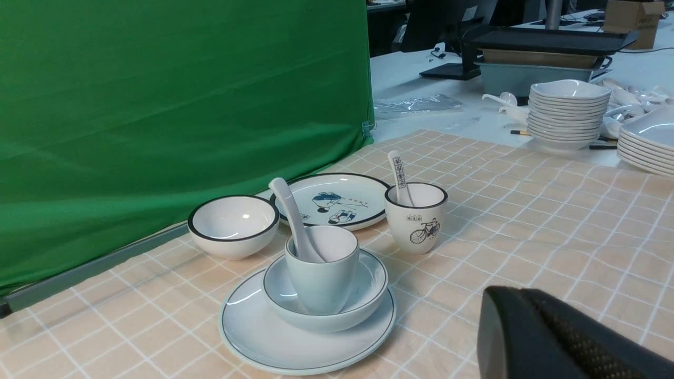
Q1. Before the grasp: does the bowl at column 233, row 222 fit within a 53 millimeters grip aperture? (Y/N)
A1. N

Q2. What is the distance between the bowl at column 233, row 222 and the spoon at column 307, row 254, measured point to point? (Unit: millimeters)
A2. 189 millimeters

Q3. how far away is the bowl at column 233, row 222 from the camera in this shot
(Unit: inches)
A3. 24.9 inches

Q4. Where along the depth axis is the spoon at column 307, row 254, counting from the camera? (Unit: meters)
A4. 0.480 meters

